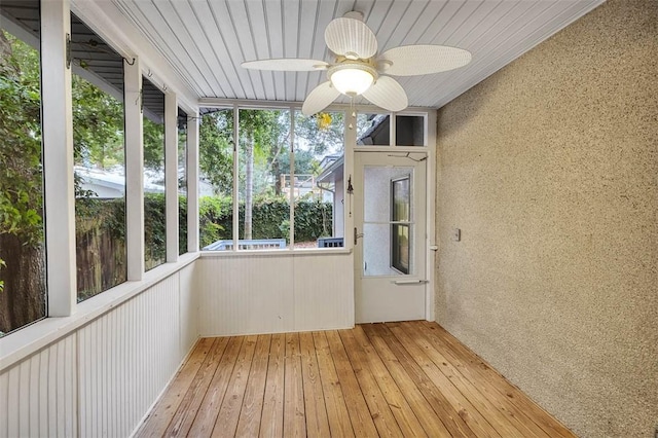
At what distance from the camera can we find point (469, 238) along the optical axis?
2938 millimetres

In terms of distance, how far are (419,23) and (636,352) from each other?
212 centimetres

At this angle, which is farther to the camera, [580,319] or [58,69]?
[580,319]

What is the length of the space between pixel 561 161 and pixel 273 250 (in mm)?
2584

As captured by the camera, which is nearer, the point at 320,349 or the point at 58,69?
the point at 58,69

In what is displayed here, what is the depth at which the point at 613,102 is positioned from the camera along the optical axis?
5.37 feet

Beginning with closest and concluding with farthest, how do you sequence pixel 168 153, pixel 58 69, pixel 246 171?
pixel 58 69, pixel 168 153, pixel 246 171

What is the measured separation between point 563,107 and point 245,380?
9.63 ft

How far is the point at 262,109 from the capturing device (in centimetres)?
338

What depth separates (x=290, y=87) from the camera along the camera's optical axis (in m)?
2.90

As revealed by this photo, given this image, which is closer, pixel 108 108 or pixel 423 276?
pixel 108 108

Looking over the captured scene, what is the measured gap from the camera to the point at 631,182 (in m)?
1.55

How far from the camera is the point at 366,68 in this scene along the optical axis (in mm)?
1564

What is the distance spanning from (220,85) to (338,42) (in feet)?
6.15

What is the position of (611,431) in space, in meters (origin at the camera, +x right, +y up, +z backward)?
(1.51, -1.13, -1.64)

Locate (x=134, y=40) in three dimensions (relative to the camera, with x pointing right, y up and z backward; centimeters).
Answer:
(-122, 112, -192)

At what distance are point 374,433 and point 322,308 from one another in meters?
1.59

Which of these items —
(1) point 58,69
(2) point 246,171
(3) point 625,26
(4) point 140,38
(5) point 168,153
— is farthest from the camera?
(2) point 246,171

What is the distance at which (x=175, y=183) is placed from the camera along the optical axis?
8.55 feet

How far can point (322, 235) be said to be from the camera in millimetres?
3475

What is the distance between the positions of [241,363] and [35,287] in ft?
5.78

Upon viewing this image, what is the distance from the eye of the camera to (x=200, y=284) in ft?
10.4

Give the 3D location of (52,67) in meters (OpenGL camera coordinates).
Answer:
(-1.17, 0.64, -1.31)
